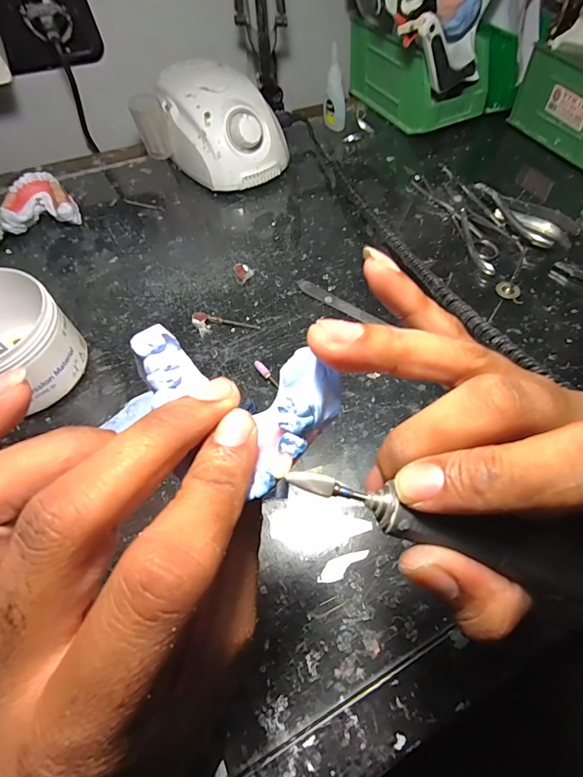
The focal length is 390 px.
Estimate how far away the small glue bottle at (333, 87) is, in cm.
48.1
